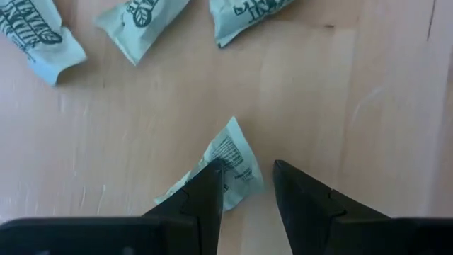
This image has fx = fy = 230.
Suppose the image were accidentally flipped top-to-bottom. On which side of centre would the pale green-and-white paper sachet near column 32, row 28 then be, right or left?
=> left
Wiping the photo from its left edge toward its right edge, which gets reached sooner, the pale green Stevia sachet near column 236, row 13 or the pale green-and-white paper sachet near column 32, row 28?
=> the pale green-and-white paper sachet
